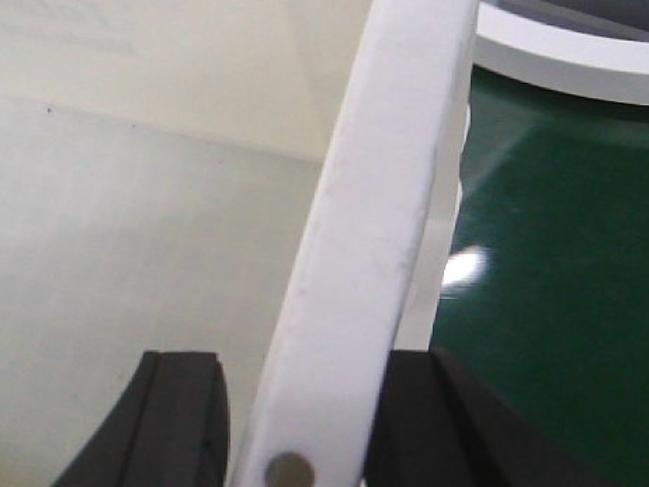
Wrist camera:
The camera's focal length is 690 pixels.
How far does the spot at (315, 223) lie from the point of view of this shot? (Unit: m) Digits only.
0.104
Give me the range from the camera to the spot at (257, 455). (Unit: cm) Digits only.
8.7
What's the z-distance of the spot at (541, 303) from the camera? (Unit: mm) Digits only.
479
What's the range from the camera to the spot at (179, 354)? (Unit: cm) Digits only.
10.2
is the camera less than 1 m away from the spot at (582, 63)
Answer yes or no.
yes
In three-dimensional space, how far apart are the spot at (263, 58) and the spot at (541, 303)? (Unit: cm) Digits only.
28.5
